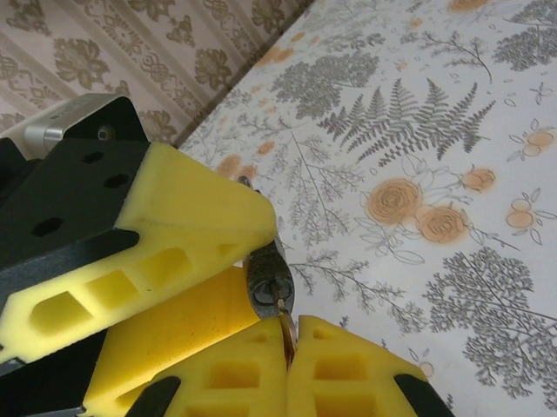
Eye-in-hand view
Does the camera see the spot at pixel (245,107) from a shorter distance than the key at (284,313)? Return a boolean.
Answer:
False
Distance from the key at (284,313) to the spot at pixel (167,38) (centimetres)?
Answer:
54.6 centimetres.
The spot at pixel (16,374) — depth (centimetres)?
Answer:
9.2 centimetres.
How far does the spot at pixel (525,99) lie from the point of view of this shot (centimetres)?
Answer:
23.8 centimetres.
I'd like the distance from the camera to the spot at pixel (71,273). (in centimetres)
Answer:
6.6 centimetres.
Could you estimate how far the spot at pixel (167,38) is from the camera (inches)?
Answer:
20.5 inches.
